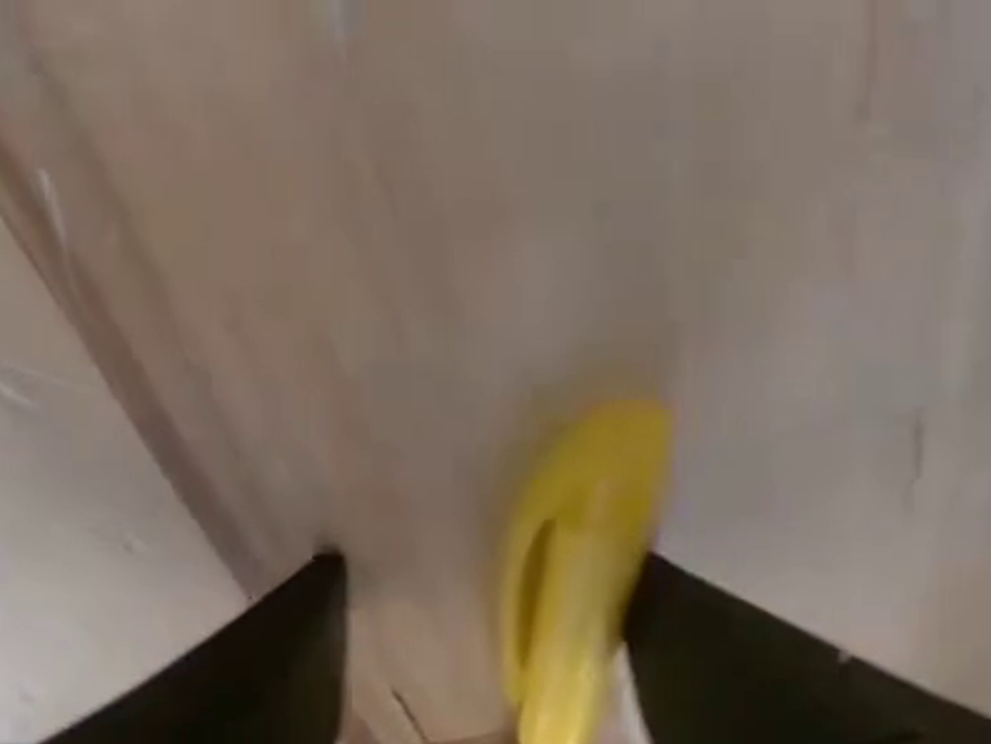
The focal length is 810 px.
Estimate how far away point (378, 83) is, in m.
0.072
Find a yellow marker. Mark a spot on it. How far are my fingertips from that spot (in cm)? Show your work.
Where the fingertips would meet: pixel (493, 598), depth ≈ 11.0 cm
Yellow marker: pixel (580, 525), depth ≈ 9.8 cm
Forward = object depth − fingertip depth = 9.8 − 11.0 = -1.2 cm
Right of the fingertips ≈ 0.9 cm
Down from the fingertips ≈ -1.1 cm
Distance = √(forward² + right² + down²) = √((-1.2)² + 0.9² + (-1.1)²) = 1.9 cm
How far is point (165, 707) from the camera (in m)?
0.065
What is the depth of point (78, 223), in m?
0.078
